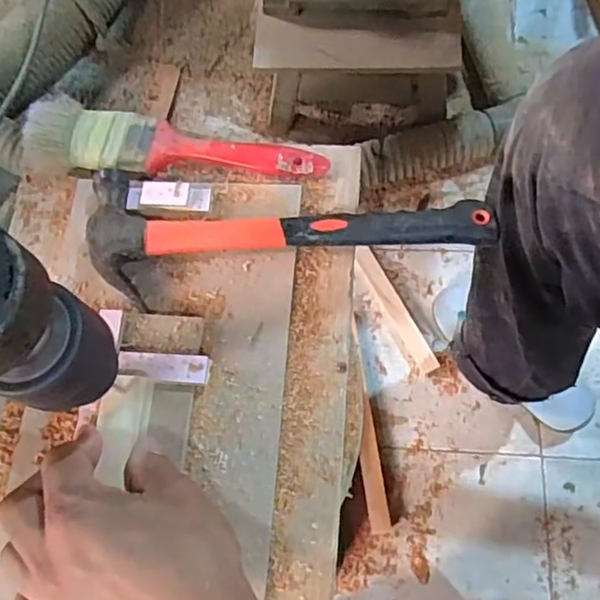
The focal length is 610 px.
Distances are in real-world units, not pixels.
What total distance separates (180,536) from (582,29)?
1093mm

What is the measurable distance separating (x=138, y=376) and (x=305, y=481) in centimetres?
11.7

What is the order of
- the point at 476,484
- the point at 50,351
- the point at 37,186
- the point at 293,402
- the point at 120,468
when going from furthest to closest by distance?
1. the point at 476,484
2. the point at 37,186
3. the point at 293,402
4. the point at 120,468
5. the point at 50,351

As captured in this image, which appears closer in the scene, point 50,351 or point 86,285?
point 50,351

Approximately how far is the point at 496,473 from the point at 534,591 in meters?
0.144

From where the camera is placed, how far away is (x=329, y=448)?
1.214ft

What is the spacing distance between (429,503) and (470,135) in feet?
1.729

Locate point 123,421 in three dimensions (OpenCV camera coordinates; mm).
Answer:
(-102, 71, 355)

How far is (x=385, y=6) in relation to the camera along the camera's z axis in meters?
0.752

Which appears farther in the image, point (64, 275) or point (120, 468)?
point (64, 275)

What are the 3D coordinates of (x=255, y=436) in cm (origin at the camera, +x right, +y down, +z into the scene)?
(-2.7, 8.3, 37.1)

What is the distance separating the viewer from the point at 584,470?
80.3 cm

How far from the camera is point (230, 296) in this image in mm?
404

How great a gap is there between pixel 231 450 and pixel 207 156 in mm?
206

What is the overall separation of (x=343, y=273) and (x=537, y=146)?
5.62 inches

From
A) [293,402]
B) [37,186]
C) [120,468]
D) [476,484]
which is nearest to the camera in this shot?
[120,468]

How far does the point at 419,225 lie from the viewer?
40.1 centimetres

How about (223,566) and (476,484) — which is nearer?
(223,566)

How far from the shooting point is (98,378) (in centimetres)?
28.3

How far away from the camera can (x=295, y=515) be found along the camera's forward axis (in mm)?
359

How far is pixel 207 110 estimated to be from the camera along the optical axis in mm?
1034

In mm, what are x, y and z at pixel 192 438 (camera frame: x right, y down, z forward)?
(-66, 84, 373)

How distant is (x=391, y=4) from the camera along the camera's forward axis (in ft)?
2.461
